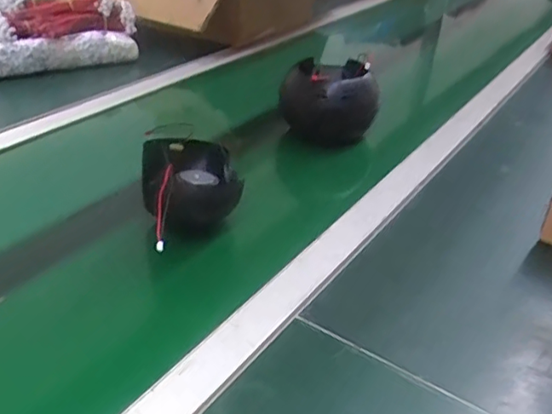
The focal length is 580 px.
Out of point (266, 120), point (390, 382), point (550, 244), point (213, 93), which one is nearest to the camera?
point (390, 382)

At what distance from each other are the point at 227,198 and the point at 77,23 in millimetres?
613

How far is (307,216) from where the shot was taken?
0.843 metres

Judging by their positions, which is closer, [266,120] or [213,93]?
[266,120]

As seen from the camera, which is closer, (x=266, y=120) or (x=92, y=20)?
(x=266, y=120)

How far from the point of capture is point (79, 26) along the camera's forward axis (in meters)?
1.006

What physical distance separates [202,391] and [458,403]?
0.187 metres

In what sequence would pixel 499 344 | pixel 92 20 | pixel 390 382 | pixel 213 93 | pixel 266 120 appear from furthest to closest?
pixel 213 93
pixel 92 20
pixel 266 120
pixel 499 344
pixel 390 382

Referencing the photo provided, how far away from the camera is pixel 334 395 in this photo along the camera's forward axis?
42.3 centimetres

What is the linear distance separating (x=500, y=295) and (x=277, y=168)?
375 millimetres

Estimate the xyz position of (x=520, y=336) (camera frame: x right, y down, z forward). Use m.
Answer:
(0.207, 0.110, 0.494)

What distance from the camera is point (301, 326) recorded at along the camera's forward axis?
1.550ft

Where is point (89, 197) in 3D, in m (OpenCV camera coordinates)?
(-0.361, -0.019, 1.128)

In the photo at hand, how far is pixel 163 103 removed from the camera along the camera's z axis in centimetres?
114.5

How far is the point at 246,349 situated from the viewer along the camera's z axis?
46.0cm

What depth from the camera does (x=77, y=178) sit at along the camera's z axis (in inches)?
44.00

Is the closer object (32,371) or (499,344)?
(499,344)

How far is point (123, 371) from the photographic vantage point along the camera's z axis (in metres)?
0.823

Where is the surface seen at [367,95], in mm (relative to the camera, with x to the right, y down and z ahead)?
(121, -146, 764)

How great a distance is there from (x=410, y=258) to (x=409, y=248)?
0.036 feet

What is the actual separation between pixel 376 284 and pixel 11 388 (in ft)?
1.758

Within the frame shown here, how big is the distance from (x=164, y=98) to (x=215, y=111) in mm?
132

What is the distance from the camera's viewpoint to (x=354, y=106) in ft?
2.511
